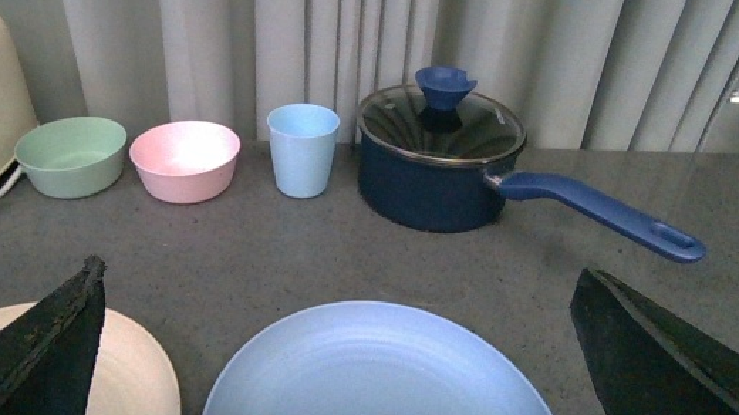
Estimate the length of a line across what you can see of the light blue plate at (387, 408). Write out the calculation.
Physical size ≈ 21.4 cm
Opposite edges: (209, 396), (540, 396)
Size in pixels = 540 - 209 = 331 px
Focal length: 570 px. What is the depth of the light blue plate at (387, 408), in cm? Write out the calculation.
Depth = focal length × physical size / size in pixels = 570 × 21.4 / 331 = 36.9 cm
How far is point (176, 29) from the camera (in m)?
0.636
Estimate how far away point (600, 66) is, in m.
0.643
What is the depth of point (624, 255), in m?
0.536
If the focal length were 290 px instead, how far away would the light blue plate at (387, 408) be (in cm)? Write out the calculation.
Depth = focal length × physical size / size in pixels = 290 × 21.4 / 331 = 18.7 cm
